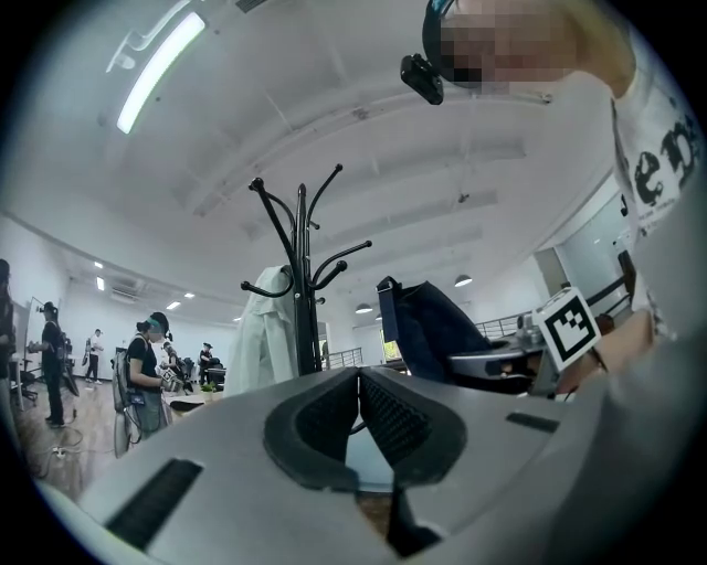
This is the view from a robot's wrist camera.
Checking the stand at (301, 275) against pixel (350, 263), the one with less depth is the stand at (301, 275).
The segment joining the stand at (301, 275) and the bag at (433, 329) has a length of 0.29 m.
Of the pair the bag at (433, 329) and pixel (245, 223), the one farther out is pixel (245, 223).
